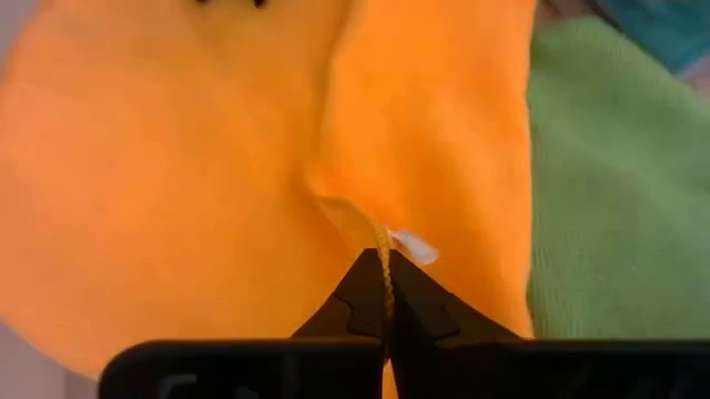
In terms of depth, which comes first from the camera: pixel 389,19 or pixel 566,333?
[A] pixel 389,19
[B] pixel 566,333
B
Say the depth of pixel 292,99.
[A] 28.6 cm
[B] 18.6 cm
[C] 12.1 cm
[D] 7.8 cm
B
Please tell me the depth of pixel 681,93 as seen from the camera.
[A] 16.9 cm
[B] 11.1 cm
A
Say whether pixel 95,182 is located less than 10 cm from the camera that shot this.
[A] Yes
[B] No
B
From this vantage point, how far off is pixel 134,298?
[A] 15.4 cm
[B] 22.2 cm
[C] 10.7 cm
A
Find the depth of pixel 284,292.
[A] 8.2 cm
[B] 15.5 cm
B
